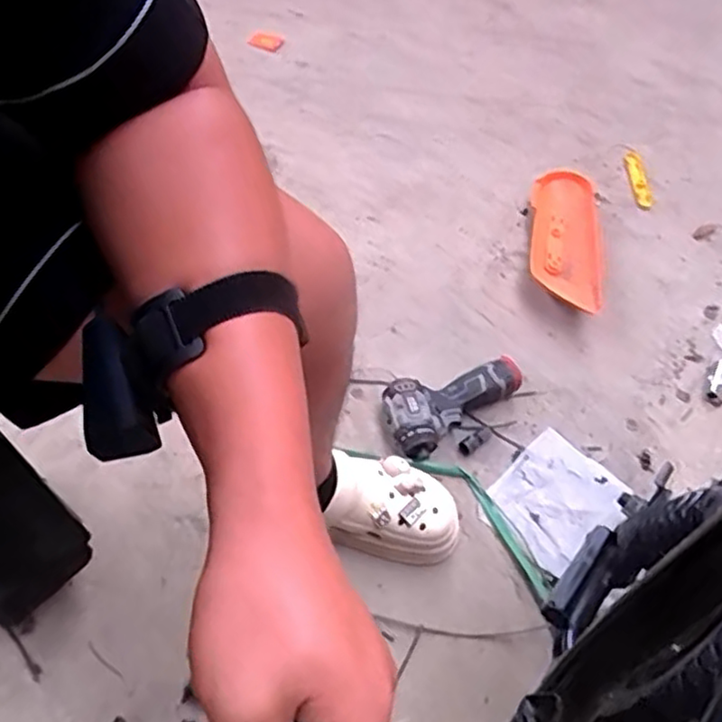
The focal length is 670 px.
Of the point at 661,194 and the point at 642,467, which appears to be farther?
the point at 661,194

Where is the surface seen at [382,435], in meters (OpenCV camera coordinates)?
(0.031, 0.107, 0.965)

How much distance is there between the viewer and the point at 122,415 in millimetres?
323

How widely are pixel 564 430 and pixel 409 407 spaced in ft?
0.825

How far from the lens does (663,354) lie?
3.613 feet

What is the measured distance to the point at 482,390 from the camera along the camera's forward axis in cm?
97.7

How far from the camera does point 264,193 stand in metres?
0.342

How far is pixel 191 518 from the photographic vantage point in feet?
2.854

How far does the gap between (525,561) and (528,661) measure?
0.123m

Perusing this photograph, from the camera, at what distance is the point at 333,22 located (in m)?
1.548

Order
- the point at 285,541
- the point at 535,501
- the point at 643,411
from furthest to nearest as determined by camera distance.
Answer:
the point at 643,411
the point at 535,501
the point at 285,541

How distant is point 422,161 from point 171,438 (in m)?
0.733

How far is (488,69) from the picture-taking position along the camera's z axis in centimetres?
143.0

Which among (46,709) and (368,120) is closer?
(46,709)

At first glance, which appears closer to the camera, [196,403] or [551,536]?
[196,403]

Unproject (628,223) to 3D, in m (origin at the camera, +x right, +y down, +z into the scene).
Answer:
(0.497, -0.255, 1.245)

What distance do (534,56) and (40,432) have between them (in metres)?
1.229

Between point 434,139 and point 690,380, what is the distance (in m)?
0.663

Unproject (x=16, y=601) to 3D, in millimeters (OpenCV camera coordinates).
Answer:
(-363, 254, 707)

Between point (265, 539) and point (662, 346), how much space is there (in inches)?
39.53

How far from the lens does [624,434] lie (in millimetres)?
1016

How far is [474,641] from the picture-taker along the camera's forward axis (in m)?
0.830

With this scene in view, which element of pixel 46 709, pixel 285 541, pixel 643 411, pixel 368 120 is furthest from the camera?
pixel 368 120
